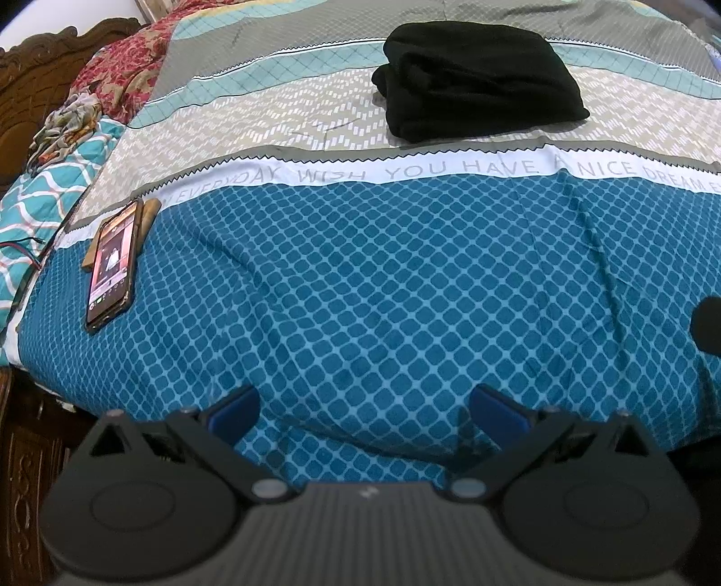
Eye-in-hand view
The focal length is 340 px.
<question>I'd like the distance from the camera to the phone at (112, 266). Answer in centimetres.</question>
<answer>27.1</answer>
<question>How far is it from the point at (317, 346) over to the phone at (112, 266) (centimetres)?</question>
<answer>25.9</answer>
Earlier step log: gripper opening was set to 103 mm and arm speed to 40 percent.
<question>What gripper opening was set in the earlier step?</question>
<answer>103 mm</answer>
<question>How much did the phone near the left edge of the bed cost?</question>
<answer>Can't tell from the photo.</answer>
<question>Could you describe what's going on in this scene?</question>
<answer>A gripper with two dark fingers and blue pads is pointed at a bed covered with a patterned sheet in blue, white and grey bands. A folded black cloth lies toward the far side, and a phone rests at the left. Behind it are a striped turquoise fabric, a red floral cloth and part of a carved wooden bed frame.</answer>
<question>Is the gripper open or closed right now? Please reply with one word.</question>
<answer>Open</answer>
